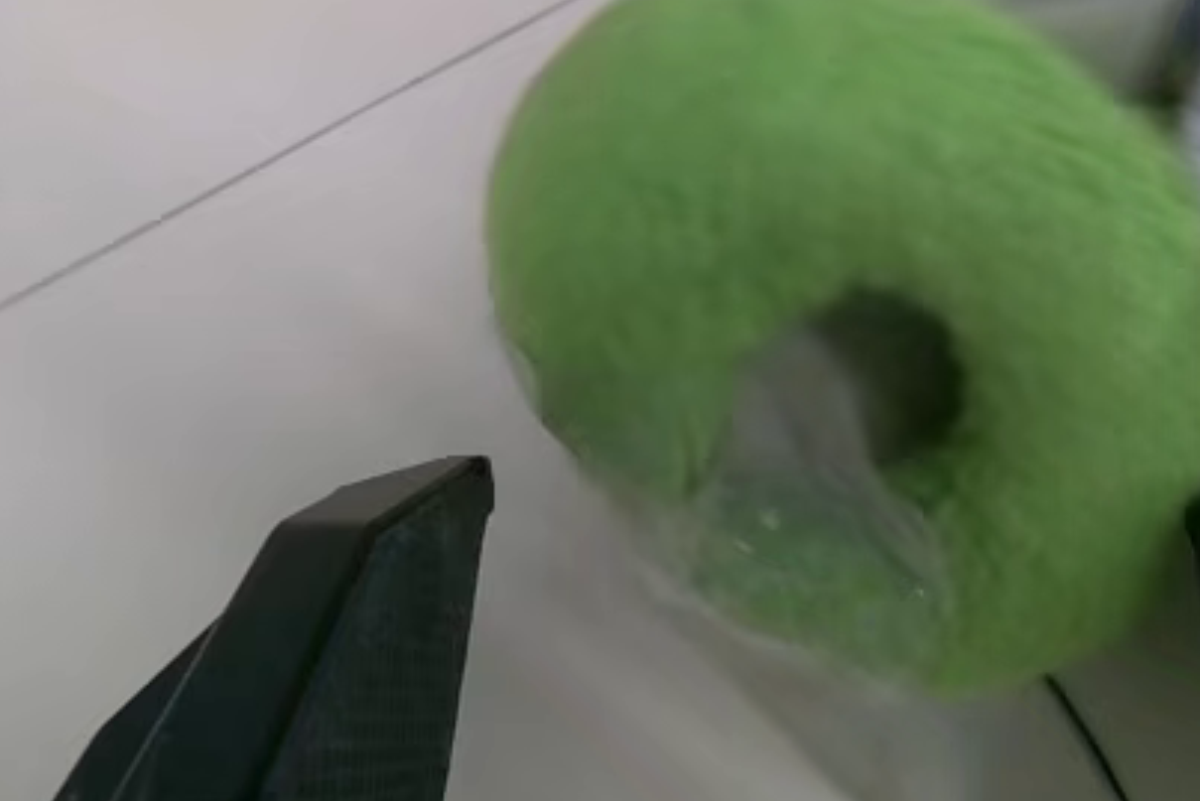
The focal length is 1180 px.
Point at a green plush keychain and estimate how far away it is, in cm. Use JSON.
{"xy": [763, 144], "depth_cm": 7.8}
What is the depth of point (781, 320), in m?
0.083
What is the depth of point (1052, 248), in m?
0.078
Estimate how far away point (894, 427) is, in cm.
8.7
